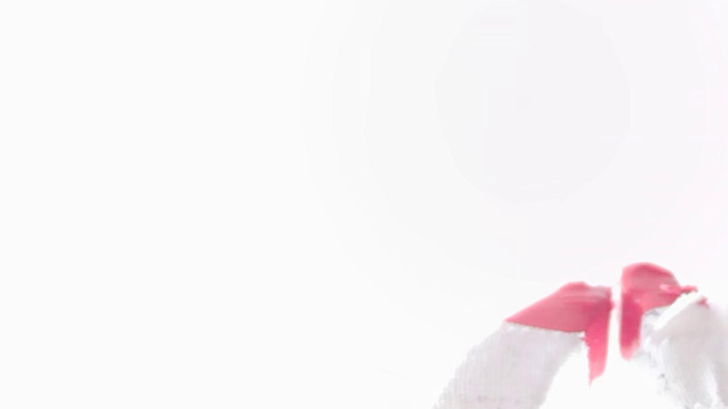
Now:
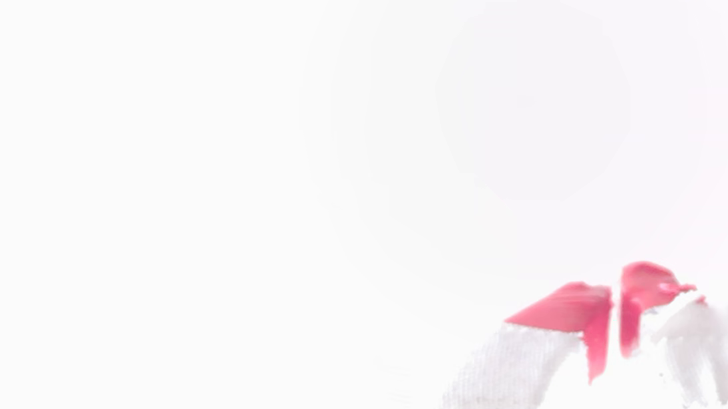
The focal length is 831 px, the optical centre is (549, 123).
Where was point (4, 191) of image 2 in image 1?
[6, 197]
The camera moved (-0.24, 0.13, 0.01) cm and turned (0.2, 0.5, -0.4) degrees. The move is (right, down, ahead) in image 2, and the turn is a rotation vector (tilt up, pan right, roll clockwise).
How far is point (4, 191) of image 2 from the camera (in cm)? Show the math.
In image 1: (6, 197)
Lens distortion: too large to triangulate
Depth by eye ≈ 19.8 cm
